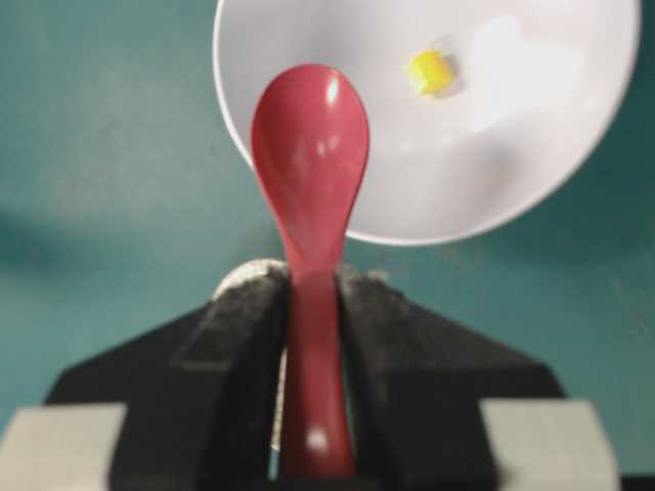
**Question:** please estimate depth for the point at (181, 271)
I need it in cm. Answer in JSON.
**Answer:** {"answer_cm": 34.4}

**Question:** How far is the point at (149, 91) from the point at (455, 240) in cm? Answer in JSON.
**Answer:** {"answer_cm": 17.4}

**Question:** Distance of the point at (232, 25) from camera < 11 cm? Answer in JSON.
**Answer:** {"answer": false}

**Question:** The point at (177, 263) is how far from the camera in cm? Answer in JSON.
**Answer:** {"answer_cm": 34.5}

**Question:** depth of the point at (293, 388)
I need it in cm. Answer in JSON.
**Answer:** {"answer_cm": 14.3}

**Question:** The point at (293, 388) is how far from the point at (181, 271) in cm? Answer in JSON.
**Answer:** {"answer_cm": 21.3}

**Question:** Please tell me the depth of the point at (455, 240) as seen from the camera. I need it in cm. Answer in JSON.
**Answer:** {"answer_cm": 30.1}

